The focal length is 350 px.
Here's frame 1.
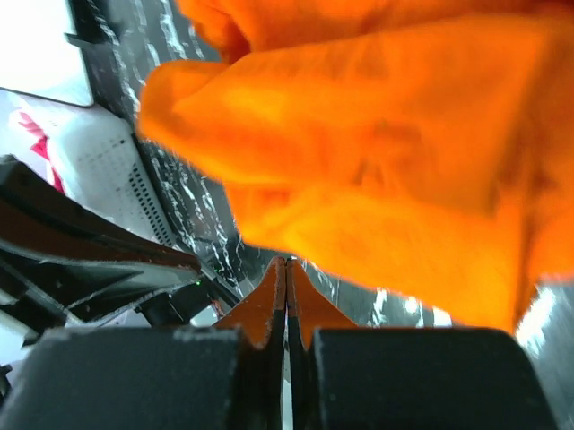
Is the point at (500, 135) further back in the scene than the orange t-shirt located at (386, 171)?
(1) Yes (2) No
(2)
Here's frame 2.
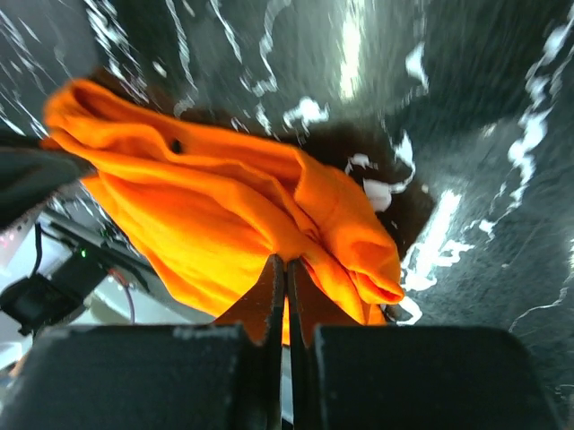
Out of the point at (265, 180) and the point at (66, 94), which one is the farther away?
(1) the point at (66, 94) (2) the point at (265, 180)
(1)
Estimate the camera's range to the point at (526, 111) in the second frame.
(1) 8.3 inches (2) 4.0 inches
(2)
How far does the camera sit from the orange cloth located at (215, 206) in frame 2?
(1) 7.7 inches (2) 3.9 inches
(1)
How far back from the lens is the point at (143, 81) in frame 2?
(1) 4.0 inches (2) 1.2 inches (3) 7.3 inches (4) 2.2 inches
(3)
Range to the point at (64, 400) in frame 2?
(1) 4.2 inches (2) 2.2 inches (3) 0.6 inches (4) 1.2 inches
(4)
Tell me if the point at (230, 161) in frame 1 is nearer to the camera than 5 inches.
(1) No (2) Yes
(1)
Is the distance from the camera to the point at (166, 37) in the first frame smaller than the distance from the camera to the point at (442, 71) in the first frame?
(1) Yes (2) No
(2)
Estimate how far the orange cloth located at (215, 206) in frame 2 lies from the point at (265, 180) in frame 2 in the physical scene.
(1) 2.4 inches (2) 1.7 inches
(2)
